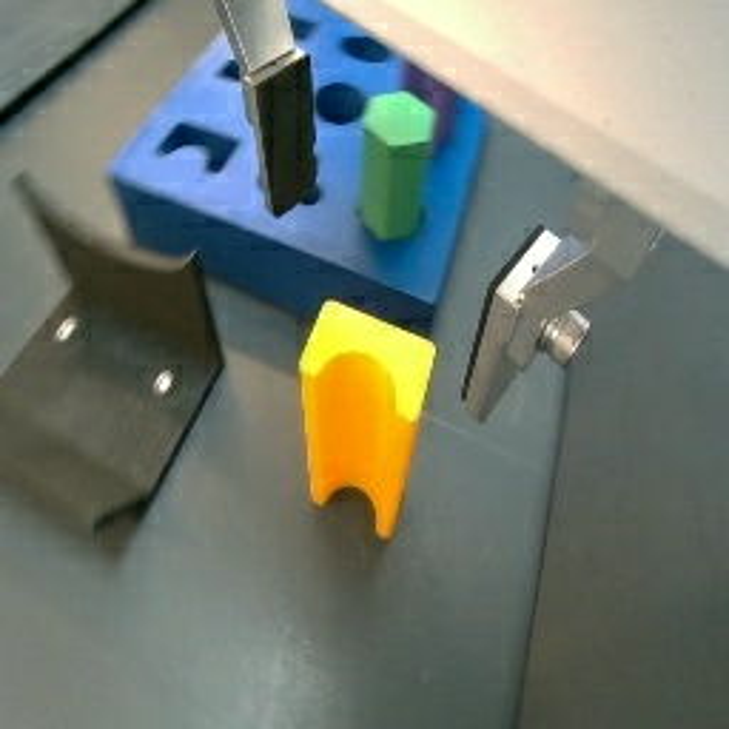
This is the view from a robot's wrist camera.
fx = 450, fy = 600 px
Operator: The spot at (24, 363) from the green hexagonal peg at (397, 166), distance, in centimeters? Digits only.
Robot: 24.7
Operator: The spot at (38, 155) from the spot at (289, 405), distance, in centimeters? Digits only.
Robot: 29.3
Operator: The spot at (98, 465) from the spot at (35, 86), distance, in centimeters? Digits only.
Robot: 33.0
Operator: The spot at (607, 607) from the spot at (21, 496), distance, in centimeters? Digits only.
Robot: 30.6
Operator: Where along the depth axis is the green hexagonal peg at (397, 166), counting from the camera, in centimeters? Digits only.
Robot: 24.0
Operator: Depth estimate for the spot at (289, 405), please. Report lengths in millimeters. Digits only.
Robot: 278
